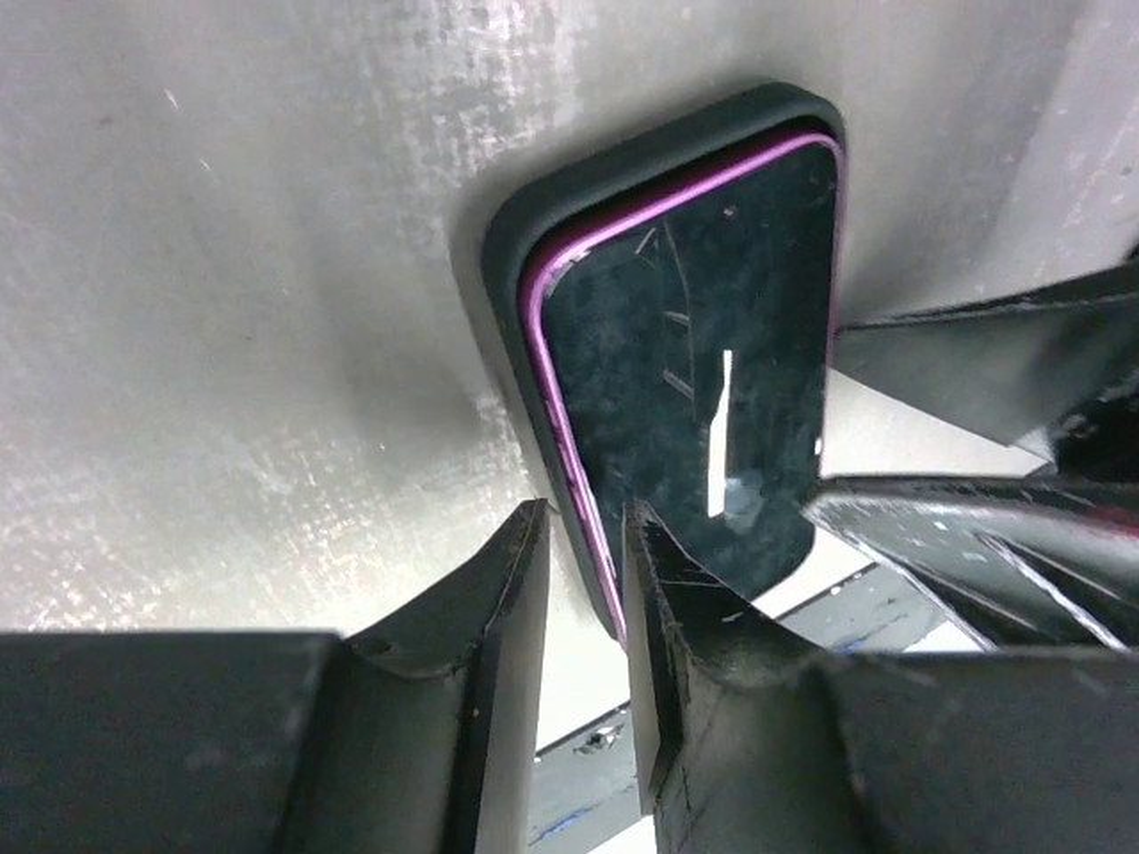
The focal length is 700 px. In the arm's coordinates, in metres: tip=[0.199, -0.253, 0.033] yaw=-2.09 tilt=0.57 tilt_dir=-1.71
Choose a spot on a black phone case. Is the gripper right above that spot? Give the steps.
Black phone case: at (766, 107)
Where the gripper would land: (572, 504)
Error right in the picture ≈ 0.041 m
Error up in the picture ≈ 0.076 m
Picture right, in the arm's axes = (cos(yaw), sin(yaw)) = (cos(-2.09), sin(-2.09)) = (-0.496, -0.868)
Picture up, in the arm's axes = (-sin(yaw), cos(yaw)) = (0.868, -0.496)
Move = error right × picture right + error up × picture up = 0.041 × (-0.496, -0.868) + 0.076 × (0.868, -0.496) = (0.046, -0.073) m
Target = tip + move = (0.199, -0.253) + (0.046, -0.073) = (0.245, -0.326) m
Distance to move = √(0.046² + (-0.073)²) = 0.086 m
Lined up (within 0.02 m)? 0.086 ≥ 0.02, so no
